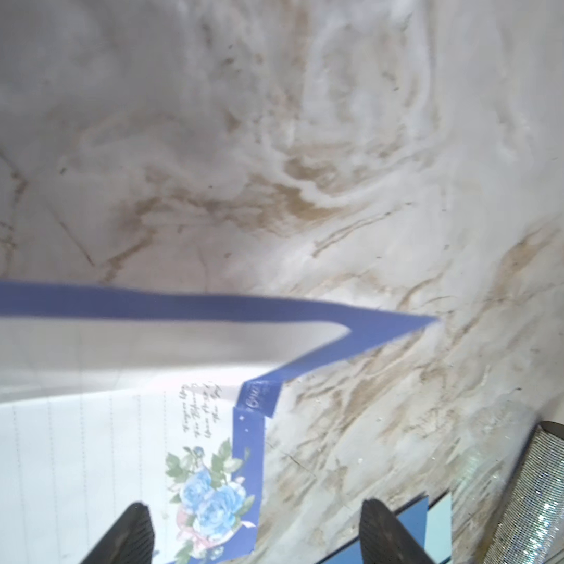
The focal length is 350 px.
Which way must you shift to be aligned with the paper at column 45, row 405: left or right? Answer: left
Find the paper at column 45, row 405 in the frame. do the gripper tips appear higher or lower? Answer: lower
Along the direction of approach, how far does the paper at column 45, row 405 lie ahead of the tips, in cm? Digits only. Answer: 2.4
